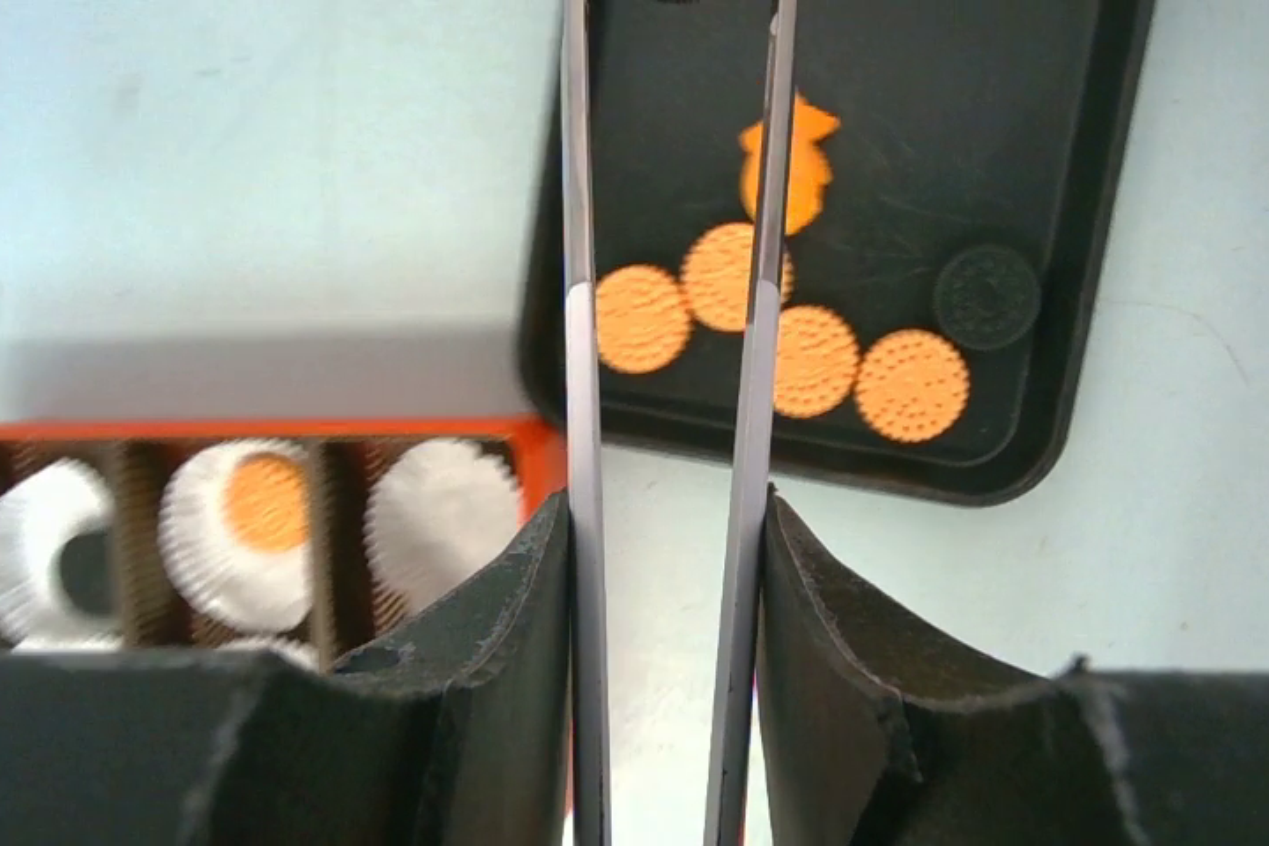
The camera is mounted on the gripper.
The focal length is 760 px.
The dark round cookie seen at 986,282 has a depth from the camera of 0.322 m.
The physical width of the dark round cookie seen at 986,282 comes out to 0.044 m.
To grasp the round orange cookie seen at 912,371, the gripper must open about 0.047 m.
